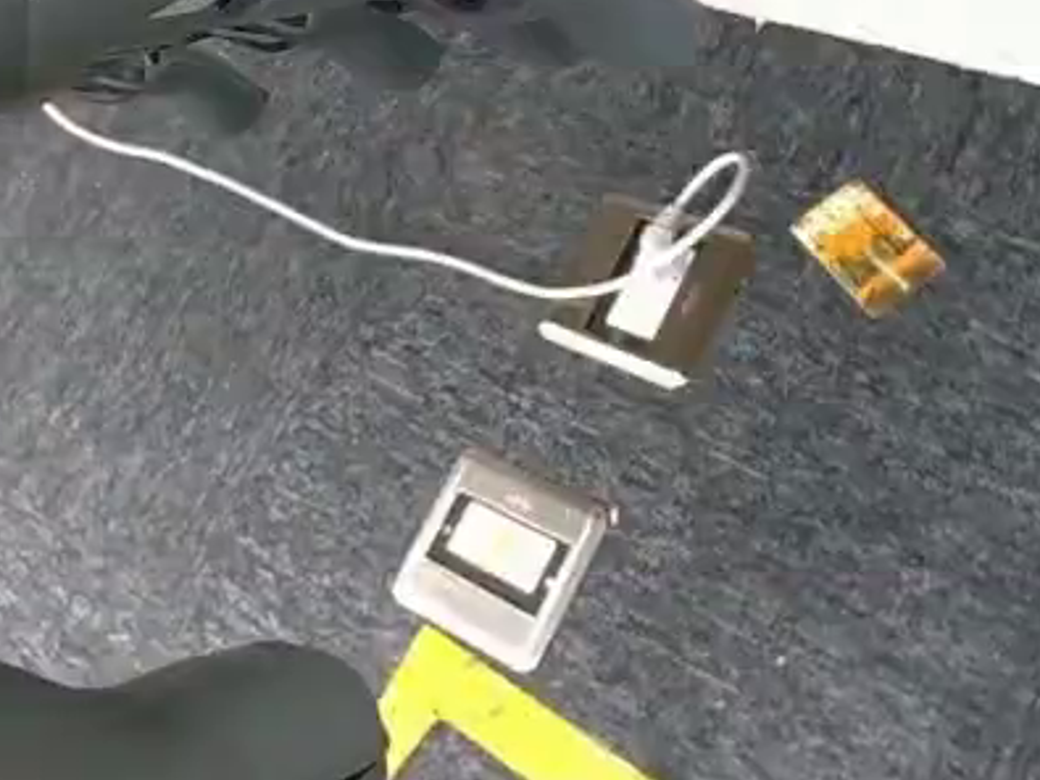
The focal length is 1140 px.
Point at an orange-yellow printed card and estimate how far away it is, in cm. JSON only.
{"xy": [854, 233], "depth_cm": 59.7}
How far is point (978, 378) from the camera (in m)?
0.544
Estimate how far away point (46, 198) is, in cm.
90.5
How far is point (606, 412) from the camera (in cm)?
62.3
